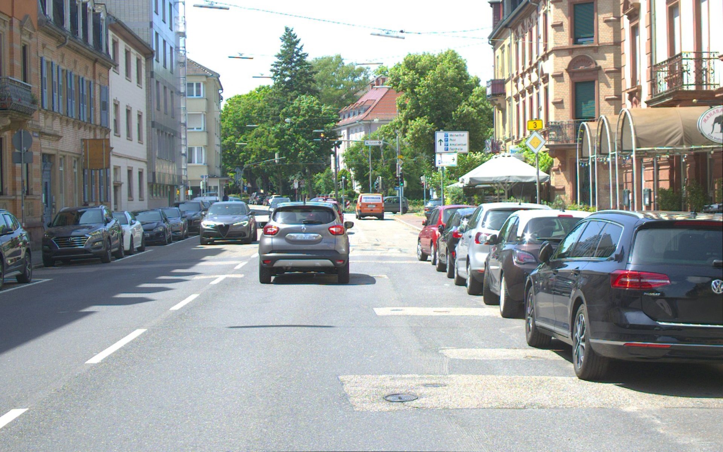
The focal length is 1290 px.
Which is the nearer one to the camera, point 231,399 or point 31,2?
point 231,399

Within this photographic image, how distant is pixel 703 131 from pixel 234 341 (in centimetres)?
1760

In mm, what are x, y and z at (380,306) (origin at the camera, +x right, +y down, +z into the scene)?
(316, 1268, 19284)

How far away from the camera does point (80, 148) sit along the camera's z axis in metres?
50.7

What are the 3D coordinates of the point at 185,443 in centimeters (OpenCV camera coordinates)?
(-111, 142, 831)

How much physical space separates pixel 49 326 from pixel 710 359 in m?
9.15

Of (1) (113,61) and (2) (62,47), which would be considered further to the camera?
(1) (113,61)

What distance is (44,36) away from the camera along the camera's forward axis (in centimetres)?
4442

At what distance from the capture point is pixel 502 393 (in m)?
10.3

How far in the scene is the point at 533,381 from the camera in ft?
37.2

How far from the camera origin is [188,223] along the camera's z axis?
55.1m

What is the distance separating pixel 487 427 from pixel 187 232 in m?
46.7

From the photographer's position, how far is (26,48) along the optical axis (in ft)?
138

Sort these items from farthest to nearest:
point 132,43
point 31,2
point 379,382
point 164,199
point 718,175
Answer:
point 164,199 → point 132,43 → point 31,2 → point 718,175 → point 379,382

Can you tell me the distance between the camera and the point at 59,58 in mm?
47138

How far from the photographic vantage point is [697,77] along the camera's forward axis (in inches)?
1347

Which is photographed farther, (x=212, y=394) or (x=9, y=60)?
(x=9, y=60)

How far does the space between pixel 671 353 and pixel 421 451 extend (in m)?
2.91

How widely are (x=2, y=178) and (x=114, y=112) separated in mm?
18681

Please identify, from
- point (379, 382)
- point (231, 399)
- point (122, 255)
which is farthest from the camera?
point (122, 255)

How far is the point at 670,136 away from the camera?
95.6 ft

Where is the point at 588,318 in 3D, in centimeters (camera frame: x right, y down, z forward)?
(202, 86, 1141)

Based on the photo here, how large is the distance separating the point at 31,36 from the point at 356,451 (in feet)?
122
